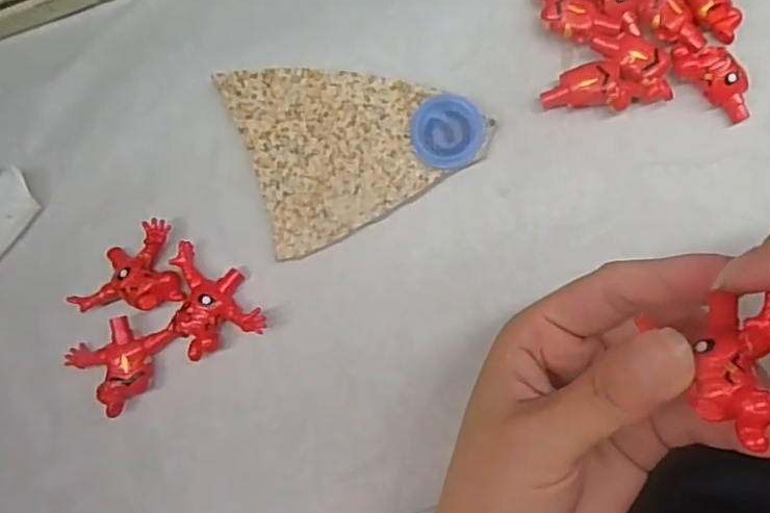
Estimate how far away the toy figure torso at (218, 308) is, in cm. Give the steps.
Edge pixels: (181, 241), (261, 332)
Physical span ≈ 5.0 cm
Span in pixels = √((261 - 181)² + (332 - 241)²) = 121 px
Focal length ≈ 630 px
Depth = focal length × physical span / span in pixels = 630 × 5.0 / 121 = 26.0 cm
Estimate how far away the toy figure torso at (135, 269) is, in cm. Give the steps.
Edge pixels: (67, 297), (184, 297)
Physical span ≈ 4.9 cm
Span in pixels = 184 - 67 = 117 px
Depth = focal length × physical span / span in pixels = 630 × 4.9 / 117 = 26.4 cm
